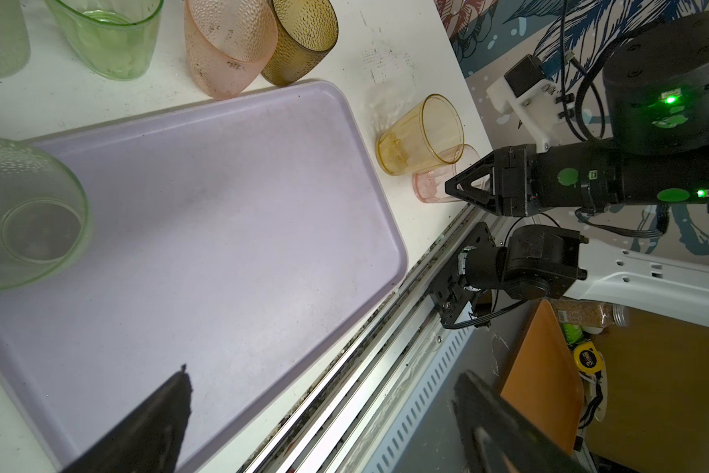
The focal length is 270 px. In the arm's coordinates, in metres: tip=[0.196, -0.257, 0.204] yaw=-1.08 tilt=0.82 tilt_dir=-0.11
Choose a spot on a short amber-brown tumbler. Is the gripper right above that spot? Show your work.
Short amber-brown tumbler: at (421, 143)
Spot straight below the gripper: (213, 321)
Gap right in the picture ≈ 0.205 m
Gap up in the picture ≈ 0.183 m
Picture right, in the arm's axes = (cos(yaw), sin(yaw)) = (cos(-1.08), sin(-1.08)) = (0.471, -0.882)
Picture up, in the arm's axes = (-sin(yaw), cos(yaw)) = (0.882, 0.471)
Move = gap right × picture right + gap up × picture up = 0.205 × (0.471, -0.882) + 0.183 × (0.882, 0.471) = (0.258, -0.095) m
Goal = tip + move = (0.196, -0.257) + (0.258, -0.095) = (0.454, -0.352) m
Length of the move = √(0.258² + (-0.095)²) = 0.275 m
Lined up (within 0.02 m)? 0.275 ≥ 0.02, so no
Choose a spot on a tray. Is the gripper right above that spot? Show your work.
Tray: at (247, 252)
Spot straight below the gripper: (213, 321)
Gap right in the picture ≈ 0.029 m
Gap up in the picture ≈ 0.061 m
Picture right, in the arm's axes = (cos(yaw), sin(yaw)) = (cos(-1.08), sin(-1.08)) = (0.471, -0.882)
Picture up, in the arm's axes = (-sin(yaw), cos(yaw)) = (0.882, 0.471)
Move = gap right × picture right + gap up × picture up = 0.029 × (0.471, -0.882) + 0.061 × (0.882, 0.471) = (0.067, 0.003) m
Goal = tip + move = (0.196, -0.257) + (0.067, 0.003) = (0.263, -0.254) m
Length of the move = √(0.067² + 0.003²) = 0.067 m
Lined up (within 0.02 m)? 0.067 ≥ 0.02, so no
